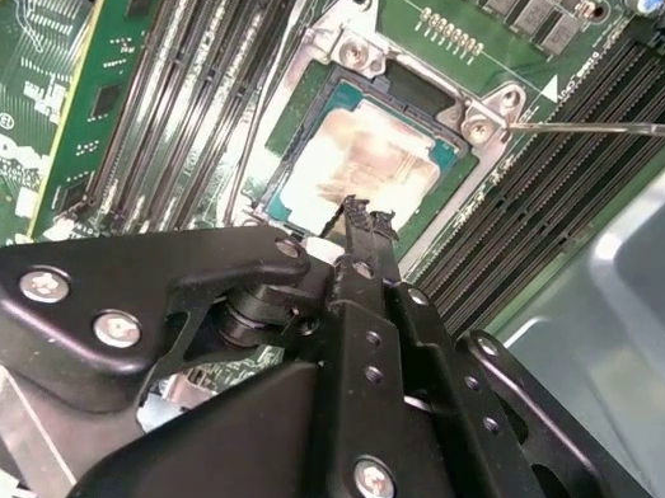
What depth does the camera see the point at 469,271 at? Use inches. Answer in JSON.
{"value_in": 7.7}
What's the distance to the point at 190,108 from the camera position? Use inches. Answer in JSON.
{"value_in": 6.3}
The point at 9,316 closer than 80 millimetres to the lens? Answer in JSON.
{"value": true}
